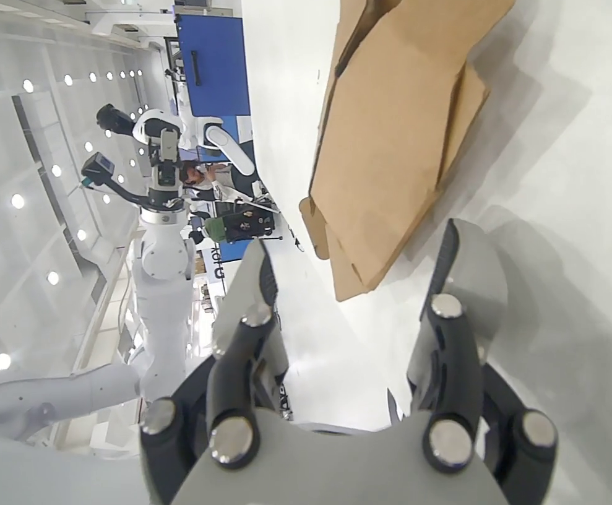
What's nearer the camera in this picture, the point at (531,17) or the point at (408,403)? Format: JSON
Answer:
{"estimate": "point at (531,17)"}
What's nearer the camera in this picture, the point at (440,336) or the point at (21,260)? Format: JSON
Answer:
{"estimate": "point at (440,336)"}
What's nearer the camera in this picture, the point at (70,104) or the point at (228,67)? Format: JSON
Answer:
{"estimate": "point at (228,67)"}
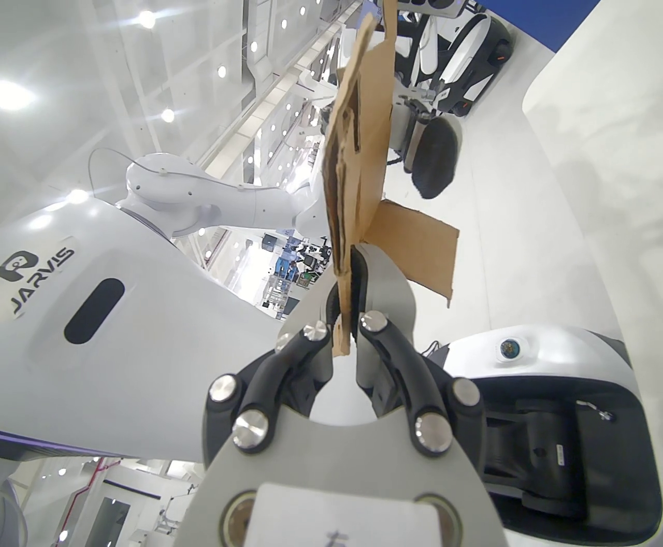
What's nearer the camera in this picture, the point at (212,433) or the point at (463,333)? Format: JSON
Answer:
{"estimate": "point at (212,433)"}
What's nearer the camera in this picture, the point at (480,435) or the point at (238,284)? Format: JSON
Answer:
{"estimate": "point at (480,435)"}
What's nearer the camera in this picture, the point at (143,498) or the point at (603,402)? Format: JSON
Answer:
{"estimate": "point at (603,402)"}
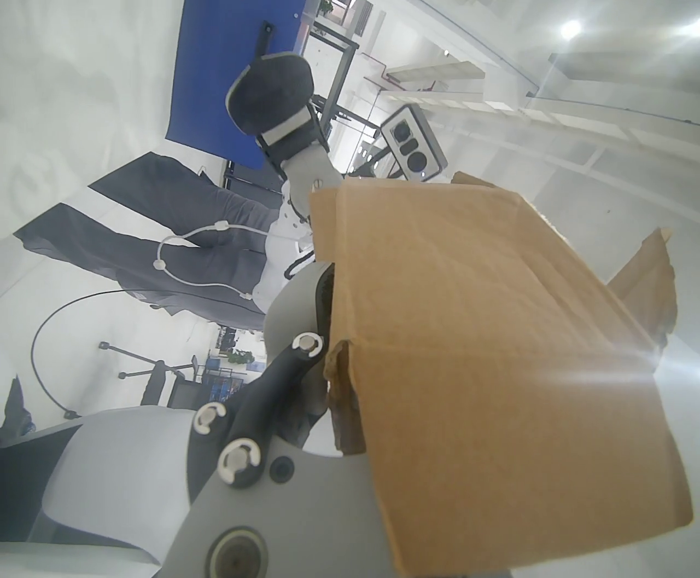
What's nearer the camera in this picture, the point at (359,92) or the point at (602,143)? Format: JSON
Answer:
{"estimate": "point at (602,143)"}
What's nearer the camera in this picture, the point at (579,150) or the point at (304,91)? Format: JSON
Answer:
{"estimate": "point at (304,91)"}
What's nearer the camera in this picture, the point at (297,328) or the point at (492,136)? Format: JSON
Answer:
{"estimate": "point at (297,328)"}
